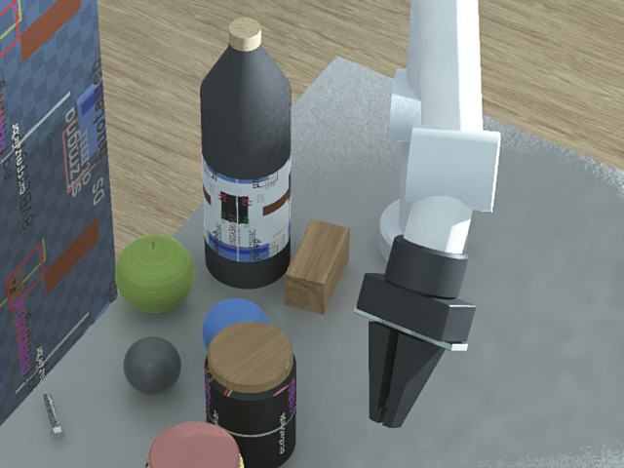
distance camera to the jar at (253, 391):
213cm
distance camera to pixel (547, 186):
250cm
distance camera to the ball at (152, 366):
225cm
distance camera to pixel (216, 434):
211cm
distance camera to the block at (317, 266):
235cm
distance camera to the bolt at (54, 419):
225cm
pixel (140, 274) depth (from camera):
232cm
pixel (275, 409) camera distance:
216cm
